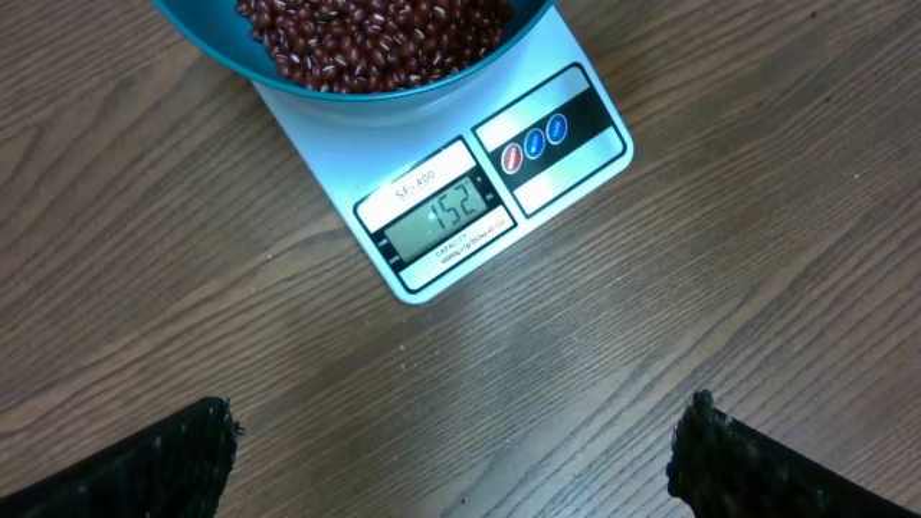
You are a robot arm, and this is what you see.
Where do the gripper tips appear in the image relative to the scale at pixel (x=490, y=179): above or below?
below
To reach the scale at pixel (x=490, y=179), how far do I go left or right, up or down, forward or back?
right 1.5 cm, up 0.2 cm, forward 17.0 cm
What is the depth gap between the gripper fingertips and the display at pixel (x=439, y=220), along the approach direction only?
about 16.1 cm
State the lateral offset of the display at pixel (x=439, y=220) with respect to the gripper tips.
left 1.2 cm
